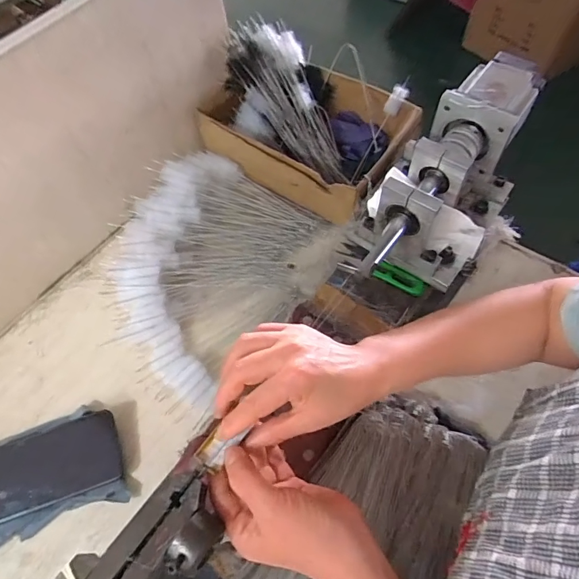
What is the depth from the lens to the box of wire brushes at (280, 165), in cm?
63.0
